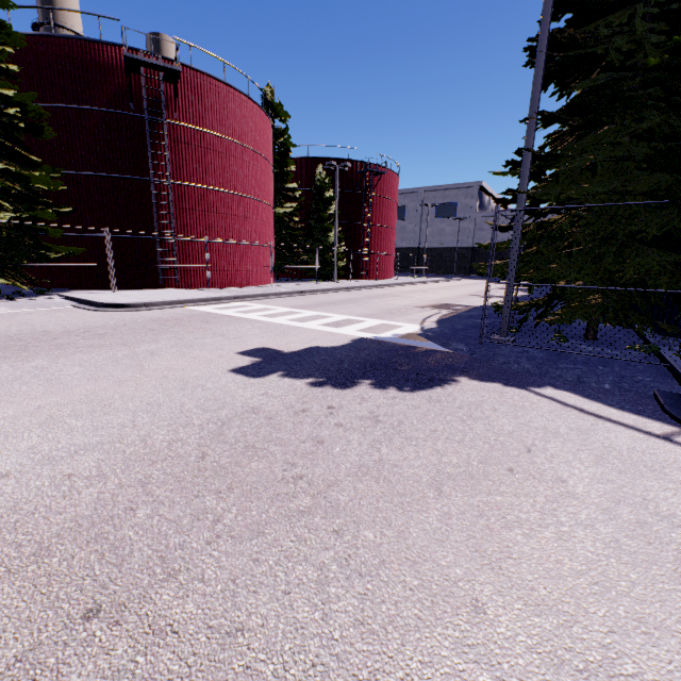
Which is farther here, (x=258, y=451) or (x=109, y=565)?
(x=258, y=451)

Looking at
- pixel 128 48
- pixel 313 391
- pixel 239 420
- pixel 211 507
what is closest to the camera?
pixel 211 507

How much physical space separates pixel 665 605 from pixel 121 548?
11.5 feet

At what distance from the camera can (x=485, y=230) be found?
59.2m

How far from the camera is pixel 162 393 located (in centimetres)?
508

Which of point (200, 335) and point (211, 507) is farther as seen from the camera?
point (200, 335)

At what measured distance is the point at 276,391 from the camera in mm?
5281

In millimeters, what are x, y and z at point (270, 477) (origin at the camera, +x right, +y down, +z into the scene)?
(-650, 1275, 3176)

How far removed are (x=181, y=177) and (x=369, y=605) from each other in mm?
22764

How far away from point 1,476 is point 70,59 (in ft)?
74.7

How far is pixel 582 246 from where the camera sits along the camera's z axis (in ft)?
26.5

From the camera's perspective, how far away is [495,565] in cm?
230

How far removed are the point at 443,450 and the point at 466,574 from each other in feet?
5.07

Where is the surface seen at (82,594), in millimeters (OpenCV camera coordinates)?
(-1538, 1512, 2029)

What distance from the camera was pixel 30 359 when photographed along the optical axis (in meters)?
6.55

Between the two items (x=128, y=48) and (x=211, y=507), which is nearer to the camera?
(x=211, y=507)

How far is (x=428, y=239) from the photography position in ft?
213

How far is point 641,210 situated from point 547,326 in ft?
15.5

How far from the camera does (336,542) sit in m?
2.46

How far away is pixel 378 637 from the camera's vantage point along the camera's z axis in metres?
1.84

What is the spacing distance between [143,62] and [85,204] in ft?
25.1

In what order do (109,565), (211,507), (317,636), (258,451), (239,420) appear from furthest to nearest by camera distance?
1. (239,420)
2. (258,451)
3. (211,507)
4. (109,565)
5. (317,636)

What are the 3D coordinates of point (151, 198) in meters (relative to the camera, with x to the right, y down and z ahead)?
(-10.58, -7.96, 19.08)
